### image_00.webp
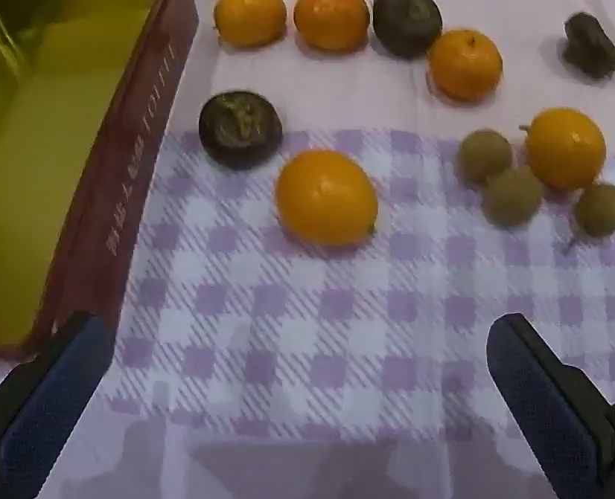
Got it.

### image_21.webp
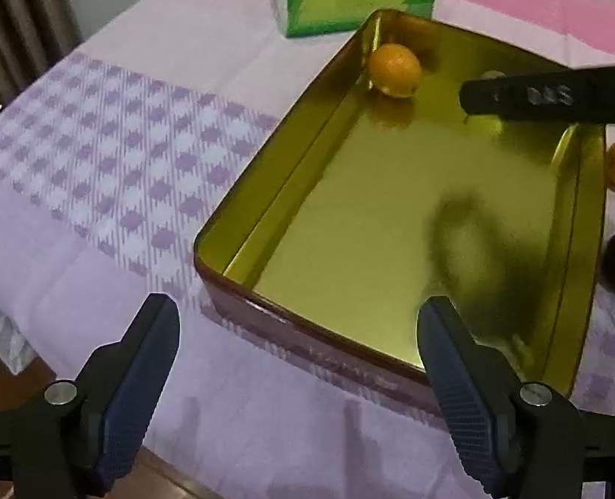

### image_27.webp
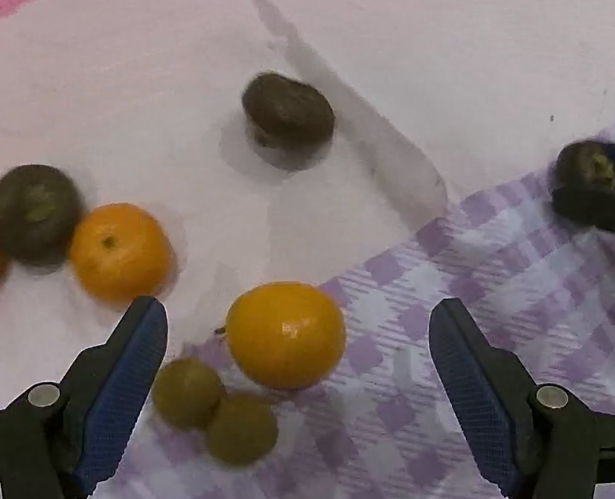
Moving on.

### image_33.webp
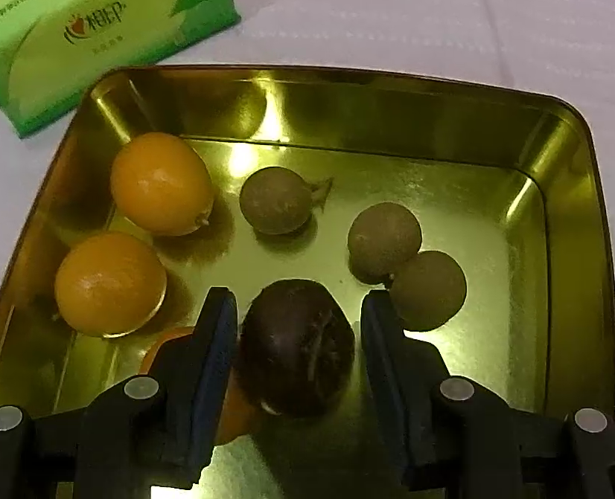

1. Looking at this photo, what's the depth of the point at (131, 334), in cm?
16.1
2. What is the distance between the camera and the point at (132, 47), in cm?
19.2
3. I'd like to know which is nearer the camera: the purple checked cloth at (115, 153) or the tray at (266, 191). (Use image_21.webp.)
tray
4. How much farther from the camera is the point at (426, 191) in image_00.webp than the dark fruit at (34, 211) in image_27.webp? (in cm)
3.9
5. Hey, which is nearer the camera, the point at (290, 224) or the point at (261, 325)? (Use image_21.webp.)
point at (261, 325)
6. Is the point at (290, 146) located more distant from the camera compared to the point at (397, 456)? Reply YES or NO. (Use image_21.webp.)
YES
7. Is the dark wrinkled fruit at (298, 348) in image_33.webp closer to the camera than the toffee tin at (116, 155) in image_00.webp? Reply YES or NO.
YES
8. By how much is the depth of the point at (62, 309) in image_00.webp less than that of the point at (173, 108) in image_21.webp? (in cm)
17.5
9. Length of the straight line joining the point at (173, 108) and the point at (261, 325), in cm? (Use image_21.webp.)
18.6
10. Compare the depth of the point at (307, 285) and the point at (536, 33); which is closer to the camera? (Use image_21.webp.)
point at (307, 285)
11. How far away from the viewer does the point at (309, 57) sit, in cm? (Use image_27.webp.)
21.2
